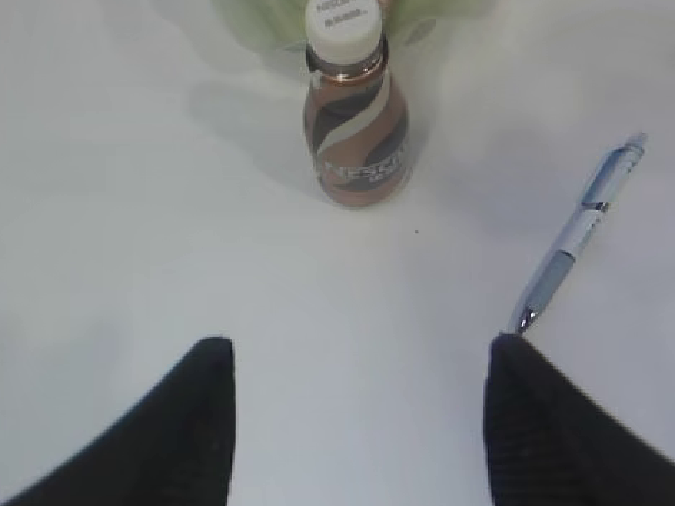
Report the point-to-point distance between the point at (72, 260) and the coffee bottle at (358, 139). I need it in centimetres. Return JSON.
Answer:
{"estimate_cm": 20.6}
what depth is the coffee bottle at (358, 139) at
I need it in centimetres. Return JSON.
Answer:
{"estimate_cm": 34.7}
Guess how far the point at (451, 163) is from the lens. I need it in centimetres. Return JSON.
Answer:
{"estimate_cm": 43.8}
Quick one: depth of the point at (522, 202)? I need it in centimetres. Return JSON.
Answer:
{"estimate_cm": 42.6}
